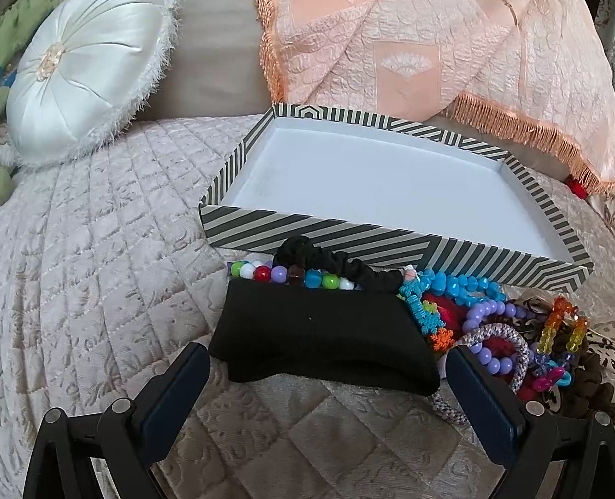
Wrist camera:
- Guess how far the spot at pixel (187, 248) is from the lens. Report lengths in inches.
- approx. 8 inches
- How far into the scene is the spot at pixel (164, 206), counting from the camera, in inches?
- approx. 9 inches
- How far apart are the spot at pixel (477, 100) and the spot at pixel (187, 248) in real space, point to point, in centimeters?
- approx. 45 centimeters
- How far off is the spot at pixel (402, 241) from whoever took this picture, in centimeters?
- approx. 16 centimeters
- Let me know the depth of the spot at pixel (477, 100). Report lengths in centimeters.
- approx. 35 centimeters
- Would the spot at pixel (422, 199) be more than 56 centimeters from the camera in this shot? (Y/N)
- N
